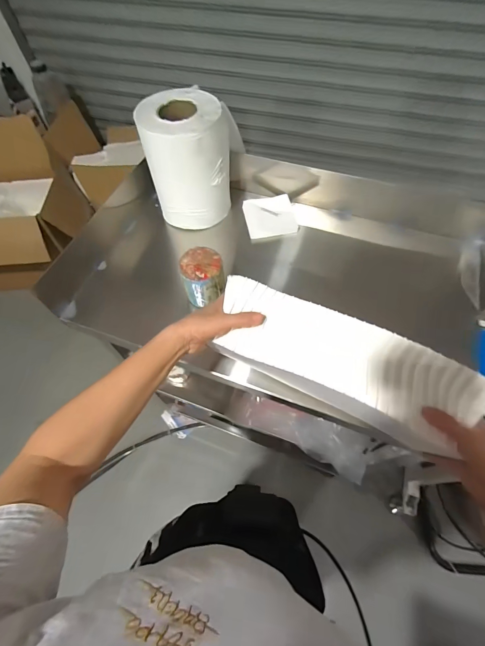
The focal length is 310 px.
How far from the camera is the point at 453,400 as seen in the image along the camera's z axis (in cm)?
39.8

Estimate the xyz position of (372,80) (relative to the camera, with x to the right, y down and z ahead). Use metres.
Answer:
(0.866, -1.613, 2.076)

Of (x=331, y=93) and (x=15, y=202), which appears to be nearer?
(x=15, y=202)

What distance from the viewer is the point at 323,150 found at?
2.337 metres

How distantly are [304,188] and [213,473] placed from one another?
118.8 centimetres

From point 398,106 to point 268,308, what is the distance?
2394 millimetres

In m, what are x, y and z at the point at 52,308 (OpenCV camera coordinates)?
(-0.401, -0.031, 0.657)

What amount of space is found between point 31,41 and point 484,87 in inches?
104.56

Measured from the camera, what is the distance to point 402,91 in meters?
2.049

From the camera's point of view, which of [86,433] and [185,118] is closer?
[86,433]

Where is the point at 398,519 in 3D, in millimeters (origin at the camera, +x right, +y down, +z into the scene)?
(578, 727, 1154)

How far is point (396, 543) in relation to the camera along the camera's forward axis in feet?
3.715

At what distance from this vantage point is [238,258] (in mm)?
986

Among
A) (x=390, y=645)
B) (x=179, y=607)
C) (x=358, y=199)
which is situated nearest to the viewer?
(x=179, y=607)

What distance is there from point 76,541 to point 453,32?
3.103m

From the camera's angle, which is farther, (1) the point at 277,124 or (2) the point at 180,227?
(1) the point at 277,124

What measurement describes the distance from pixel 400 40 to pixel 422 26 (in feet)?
0.386

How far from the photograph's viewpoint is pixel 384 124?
2.106 m

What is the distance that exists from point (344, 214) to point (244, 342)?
0.511 metres

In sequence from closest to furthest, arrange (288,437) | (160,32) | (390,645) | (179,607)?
(179,607)
(288,437)
(390,645)
(160,32)

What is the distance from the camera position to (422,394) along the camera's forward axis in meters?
0.409

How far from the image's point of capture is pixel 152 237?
2.811ft

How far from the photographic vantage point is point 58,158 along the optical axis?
4.598 ft
